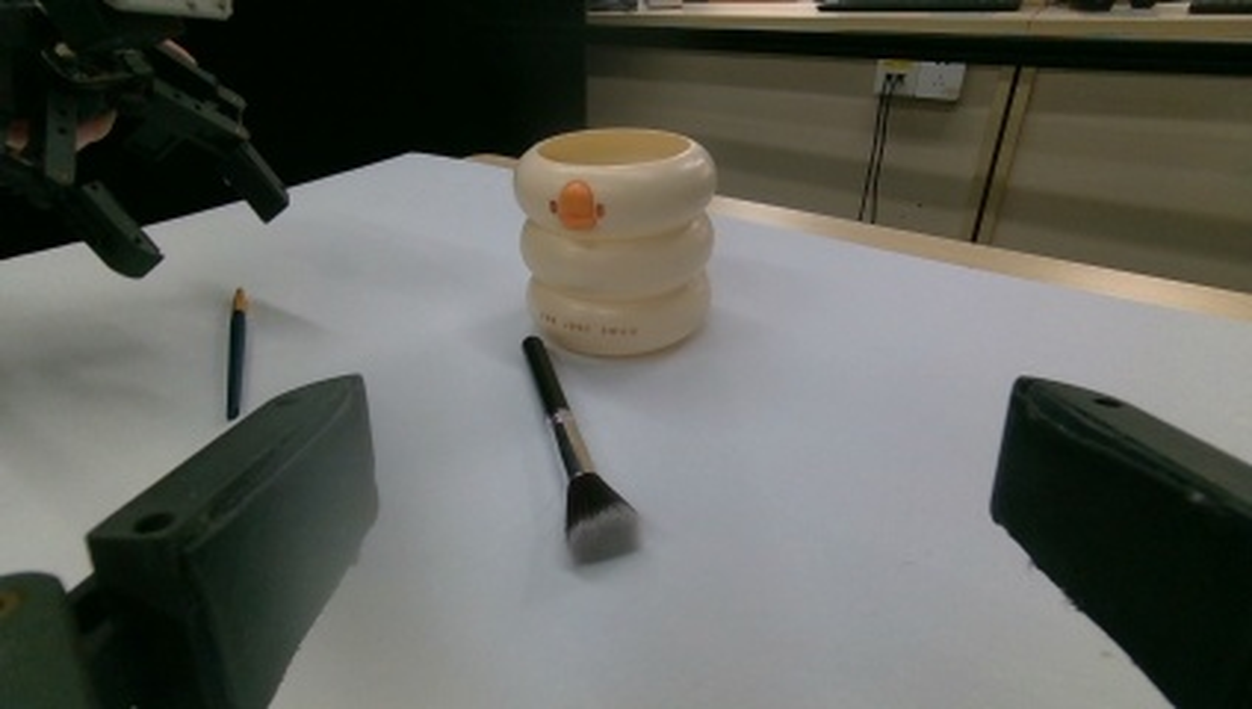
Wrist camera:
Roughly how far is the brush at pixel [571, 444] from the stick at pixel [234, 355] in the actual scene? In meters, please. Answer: approx. 0.208 metres
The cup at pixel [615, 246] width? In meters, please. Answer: approx. 0.097 metres
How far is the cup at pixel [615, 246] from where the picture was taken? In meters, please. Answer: approx. 0.300 metres
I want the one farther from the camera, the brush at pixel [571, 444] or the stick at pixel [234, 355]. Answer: the stick
